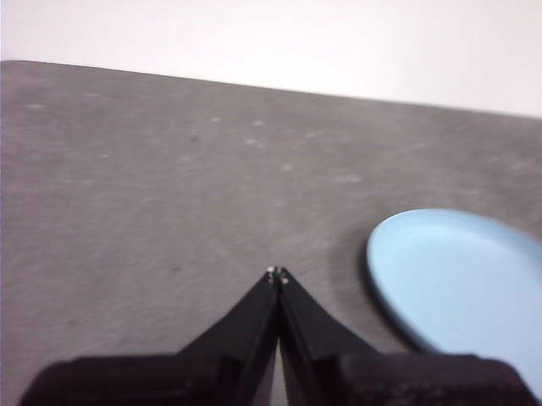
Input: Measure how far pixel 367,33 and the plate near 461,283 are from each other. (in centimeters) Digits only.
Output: 55.6
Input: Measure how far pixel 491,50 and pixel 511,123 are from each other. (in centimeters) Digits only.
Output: 15.6
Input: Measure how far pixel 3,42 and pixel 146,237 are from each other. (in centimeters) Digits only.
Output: 56.1
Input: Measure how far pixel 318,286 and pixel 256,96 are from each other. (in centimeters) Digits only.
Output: 47.7
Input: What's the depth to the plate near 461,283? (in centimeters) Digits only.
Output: 32.8
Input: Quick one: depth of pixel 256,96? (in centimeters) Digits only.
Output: 69.7
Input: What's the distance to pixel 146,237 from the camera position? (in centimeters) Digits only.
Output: 32.1
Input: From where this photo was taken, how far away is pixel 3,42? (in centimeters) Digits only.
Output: 64.2
